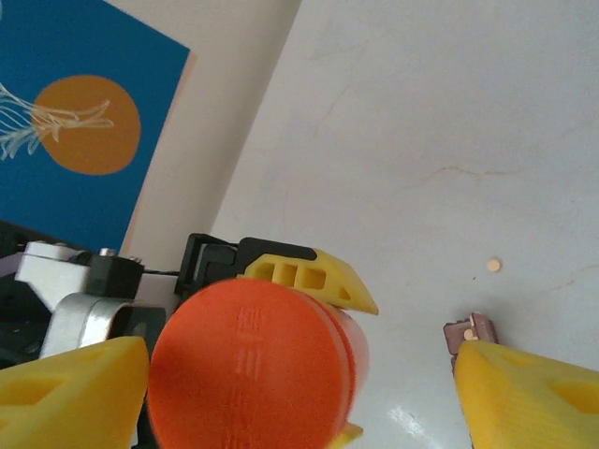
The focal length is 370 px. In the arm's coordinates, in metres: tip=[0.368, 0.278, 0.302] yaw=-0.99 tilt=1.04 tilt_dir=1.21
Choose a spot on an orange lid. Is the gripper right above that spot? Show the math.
Orange lid: pixel (250, 371)
Going straight down, the gripper lands at: (302, 355)
Error right in the image ≈ -0.005 m
Error up in the image ≈ -0.004 m
Image right, in the arm's axes = (cos(yaw), sin(yaw)) = (cos(-0.99), sin(-0.99)) = (0.549, -0.836)
Image up, in the arm's axes = (-sin(yaw), cos(yaw)) = (0.836, 0.549)
Move = error right * image right + error up * image up = -0.005 * (0.549, -0.836) + (-0.004) * (0.836, 0.549) = (-0.006, 0.002) m
New position = tip + move = (0.368, 0.278) + (-0.006, 0.002) = (0.362, 0.280) m
Length of the move = sqrt((-0.006)^2 + 0.002^2) = 0.006 m
Lined up (within 0.02 m)? 0.006 < 0.02, so yes
